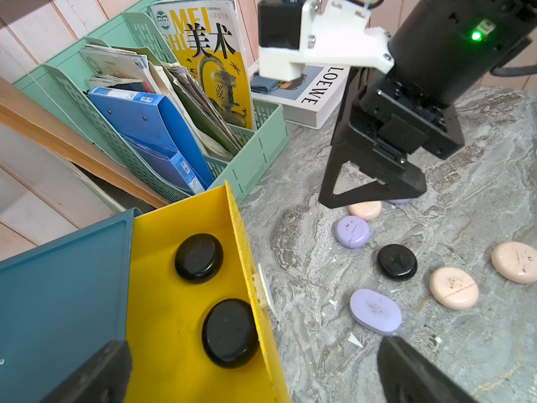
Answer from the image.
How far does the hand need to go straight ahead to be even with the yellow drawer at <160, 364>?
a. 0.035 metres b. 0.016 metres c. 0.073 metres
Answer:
c. 0.073 metres
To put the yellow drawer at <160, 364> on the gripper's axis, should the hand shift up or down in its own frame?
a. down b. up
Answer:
a. down
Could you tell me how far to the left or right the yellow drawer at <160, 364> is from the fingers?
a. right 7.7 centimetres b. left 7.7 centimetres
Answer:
b. left 7.7 centimetres
